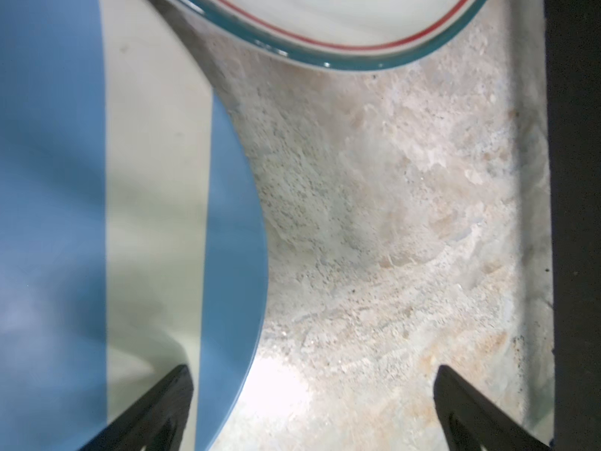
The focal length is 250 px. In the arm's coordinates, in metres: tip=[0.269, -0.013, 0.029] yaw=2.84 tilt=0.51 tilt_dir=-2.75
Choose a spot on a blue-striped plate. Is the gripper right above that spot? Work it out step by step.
Blue-striped plate: pixel (35, 195)
Where the gripper would land: (289, 341)
Offset right in the picture ~ -0.075 m
Offset up in the picture ~ 0.064 m
Picture right, in the arm's axes = (cos(yaw), sin(yaw)) = (cos(2.84), sin(2.84)) = (-0.955, 0.297)
Picture up, in the arm's axes = (-sin(yaw), cos(yaw)) = (-0.297, -0.955)
Move = offset right * picture right + offset up * picture up = -0.075 * (-0.955, 0.297) + 0.064 * (-0.297, -0.955) = (0.053, -0.083) m
Goal = tip + move = (0.269, -0.013) + (0.053, -0.083) = (0.322, -0.096) m
Distance to move = sqrt(0.053**2 + (-0.083)**2) = 0.098 m
Lined up (within 0.02 m)? 0.098 >= 0.02, so no
